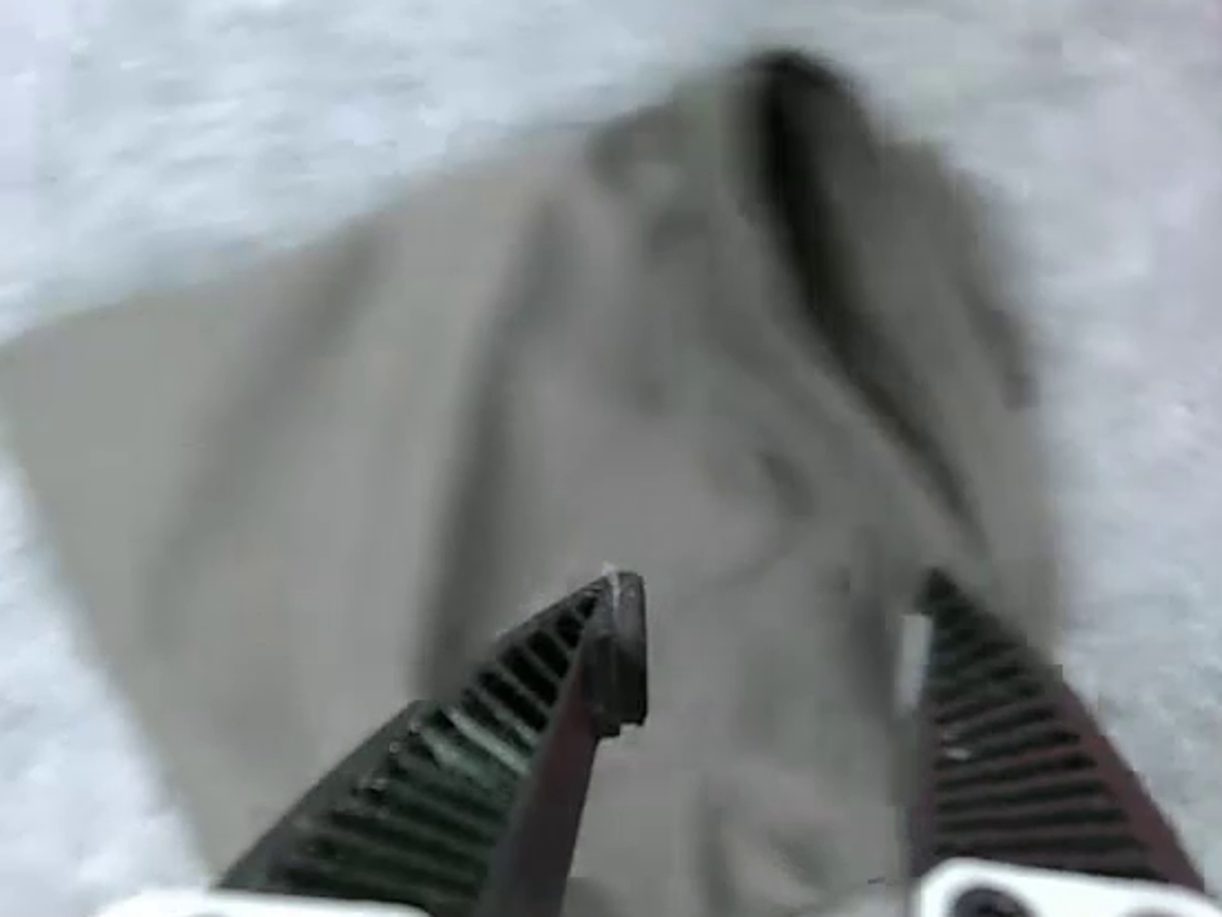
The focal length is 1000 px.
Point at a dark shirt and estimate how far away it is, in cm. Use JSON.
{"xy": [667, 430], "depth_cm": 20.6}
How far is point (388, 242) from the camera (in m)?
0.200
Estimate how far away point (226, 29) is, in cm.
19.7
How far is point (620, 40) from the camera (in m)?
0.204
